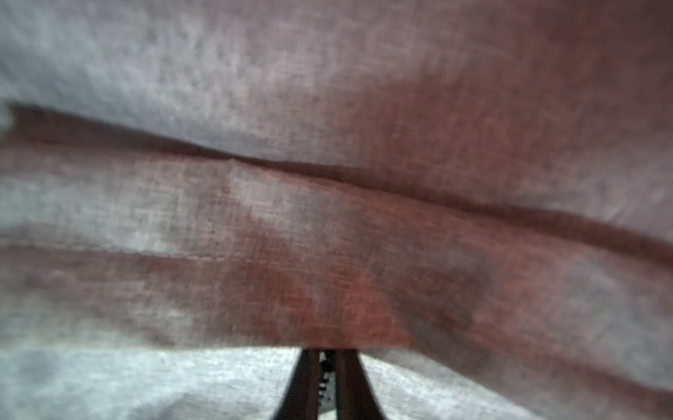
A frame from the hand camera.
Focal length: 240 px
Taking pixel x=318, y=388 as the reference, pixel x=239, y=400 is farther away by 2.0 in.
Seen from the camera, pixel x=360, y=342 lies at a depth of 3.6 in.
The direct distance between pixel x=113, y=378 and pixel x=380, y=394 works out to 4.4 in.
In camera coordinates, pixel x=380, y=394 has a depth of 4.4 in.
